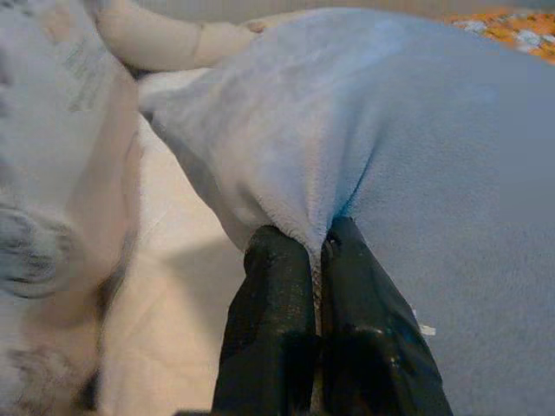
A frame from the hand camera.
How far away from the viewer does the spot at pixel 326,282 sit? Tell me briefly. 0.071 m, roughly.
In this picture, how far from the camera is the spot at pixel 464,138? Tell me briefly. Maybe 0.129 m.
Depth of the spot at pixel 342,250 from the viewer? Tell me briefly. The camera is 0.075 m from the spot at pixel 342,250.
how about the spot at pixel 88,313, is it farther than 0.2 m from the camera yes
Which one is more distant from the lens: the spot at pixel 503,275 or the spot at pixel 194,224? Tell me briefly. The spot at pixel 194,224 is further.
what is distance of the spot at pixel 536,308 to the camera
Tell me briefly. Looks like 0.096 m.
